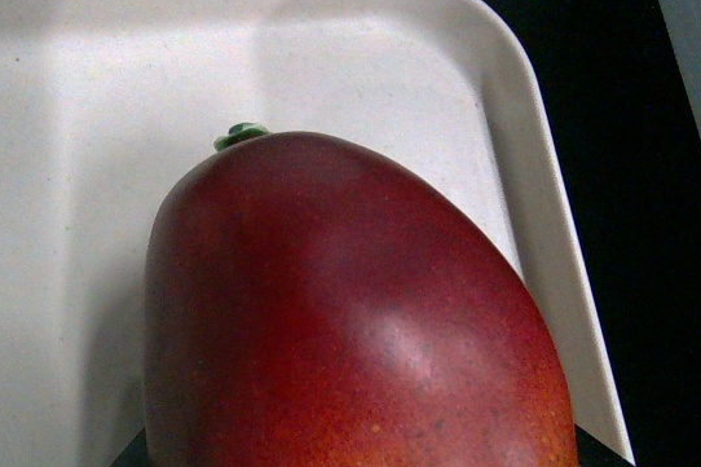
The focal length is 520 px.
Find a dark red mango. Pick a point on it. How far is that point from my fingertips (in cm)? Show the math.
Where the fingertips would meet: at (349, 406), depth ~ 10.0 cm
Dark red mango: at (358, 399), depth ~ 6.0 cm
Ahead = object depth - fingertip depth = 6.0 - 10.0 = -4.0 cm
Right of the fingertips ~ -0.2 cm
Down from the fingertips ~ -1.0 cm
Distance = sqrt(ahead**2 + right**2 + down**2) = sqrt((-4.0)**2 + (-0.2)**2 + (-1.0)**2) = 4.1 cm
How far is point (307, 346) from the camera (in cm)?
6.2
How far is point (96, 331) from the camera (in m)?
0.110
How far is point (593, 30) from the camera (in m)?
0.142
